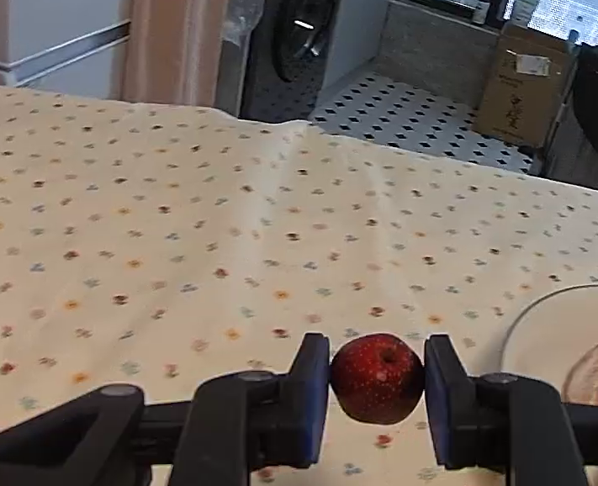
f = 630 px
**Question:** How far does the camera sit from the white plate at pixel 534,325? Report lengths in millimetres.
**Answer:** 298 mm

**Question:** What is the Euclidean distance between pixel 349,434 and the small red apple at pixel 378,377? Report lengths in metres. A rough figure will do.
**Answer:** 0.14 m

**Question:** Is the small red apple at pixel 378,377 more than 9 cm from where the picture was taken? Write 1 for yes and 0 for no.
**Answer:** 1

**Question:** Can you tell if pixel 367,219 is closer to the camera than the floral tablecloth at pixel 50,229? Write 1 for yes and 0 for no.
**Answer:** 0

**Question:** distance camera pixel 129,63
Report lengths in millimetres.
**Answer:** 1160 mm

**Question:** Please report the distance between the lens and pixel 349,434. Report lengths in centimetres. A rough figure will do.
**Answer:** 27 cm

